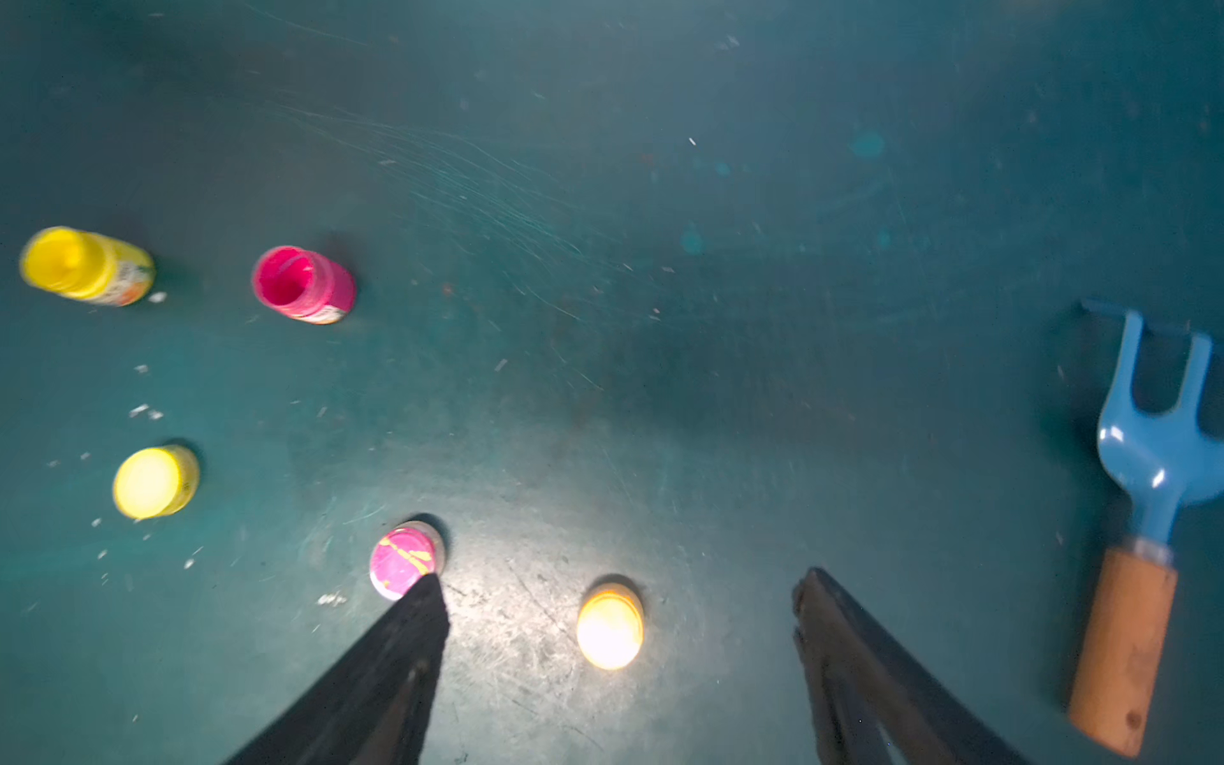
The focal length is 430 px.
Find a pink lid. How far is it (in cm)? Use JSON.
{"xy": [403, 560], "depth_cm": 21.8}
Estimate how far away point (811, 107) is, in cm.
26.1
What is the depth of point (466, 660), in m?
0.22
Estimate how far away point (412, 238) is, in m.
0.25
